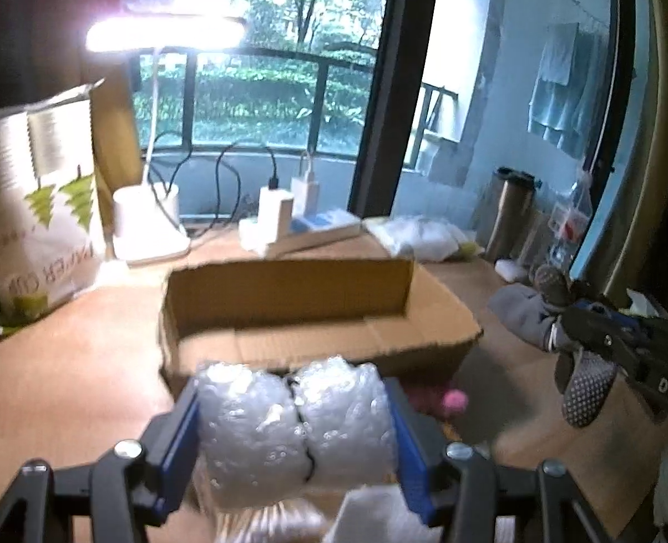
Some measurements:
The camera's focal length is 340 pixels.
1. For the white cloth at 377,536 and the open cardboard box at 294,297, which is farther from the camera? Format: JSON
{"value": "open cardboard box"}
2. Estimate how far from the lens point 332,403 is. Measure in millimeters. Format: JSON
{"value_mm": 94}
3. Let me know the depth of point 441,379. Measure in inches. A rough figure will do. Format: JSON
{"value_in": 12}
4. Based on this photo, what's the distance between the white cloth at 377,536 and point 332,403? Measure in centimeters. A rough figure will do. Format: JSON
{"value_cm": 12}
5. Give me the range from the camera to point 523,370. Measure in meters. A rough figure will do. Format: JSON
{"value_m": 0.35}
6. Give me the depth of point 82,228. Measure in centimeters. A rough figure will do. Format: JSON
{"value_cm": 28}
